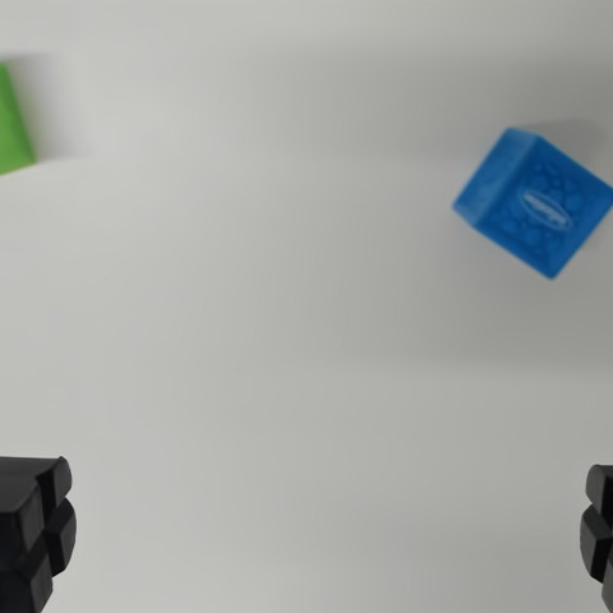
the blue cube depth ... 325 mm
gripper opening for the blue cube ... 69 mm
